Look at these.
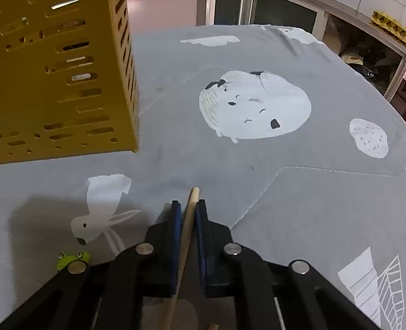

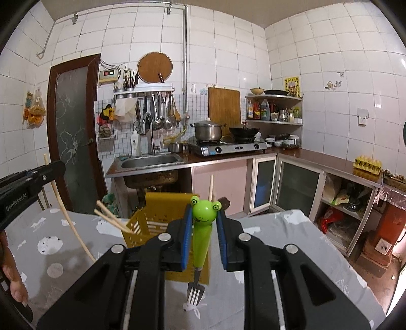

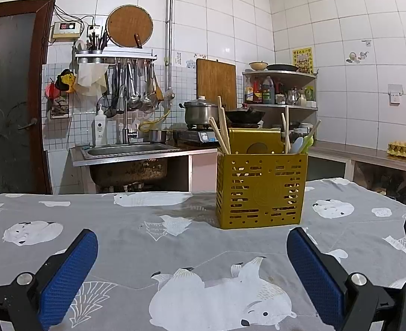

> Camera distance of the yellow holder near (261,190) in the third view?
37.0 centimetres
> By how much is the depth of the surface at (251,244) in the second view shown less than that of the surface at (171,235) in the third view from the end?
2.1 centimetres
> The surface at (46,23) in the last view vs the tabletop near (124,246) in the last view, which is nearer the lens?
The tabletop near (124,246) in the last view
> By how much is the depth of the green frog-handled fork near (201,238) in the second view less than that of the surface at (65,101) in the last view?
104.1 centimetres
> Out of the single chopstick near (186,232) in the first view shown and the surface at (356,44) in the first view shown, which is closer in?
The single chopstick near (186,232) in the first view shown
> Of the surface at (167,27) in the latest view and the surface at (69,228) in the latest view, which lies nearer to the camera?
The surface at (69,228) in the latest view
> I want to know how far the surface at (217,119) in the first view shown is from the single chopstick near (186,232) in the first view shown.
9.5 centimetres
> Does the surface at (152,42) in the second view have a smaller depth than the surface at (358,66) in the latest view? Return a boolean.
True
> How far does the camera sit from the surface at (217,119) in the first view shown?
17.3 centimetres
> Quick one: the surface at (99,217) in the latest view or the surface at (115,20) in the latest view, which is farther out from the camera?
The surface at (115,20) in the latest view
